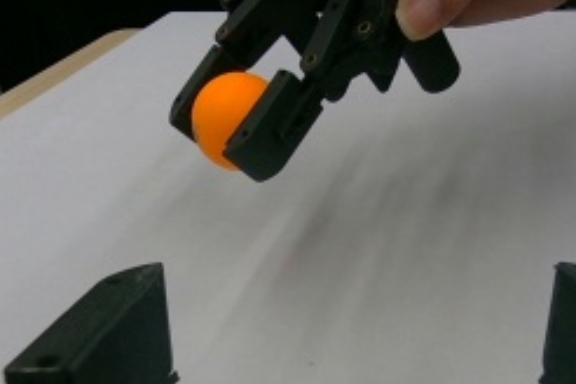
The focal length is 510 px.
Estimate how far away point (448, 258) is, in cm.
27.1
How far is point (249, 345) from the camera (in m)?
0.24
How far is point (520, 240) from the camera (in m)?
0.28
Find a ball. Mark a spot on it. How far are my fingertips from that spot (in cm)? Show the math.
Where the fingertips would meet: pixel (359, 289), depth ≈ 11.4 cm
Ball: pixel (223, 111), depth ≈ 20.2 cm
Ahead = object depth - fingertip depth = 20.2 - 11.4 = 8.8 cm
Right of the fingertips ≈ -4.6 cm
Down from the fingertips ≈ -6.5 cm
Total distance = √(ahead² + right² + down²) = √(8.8² + (-4.6)² + (-6.5)²) = 11.9 cm
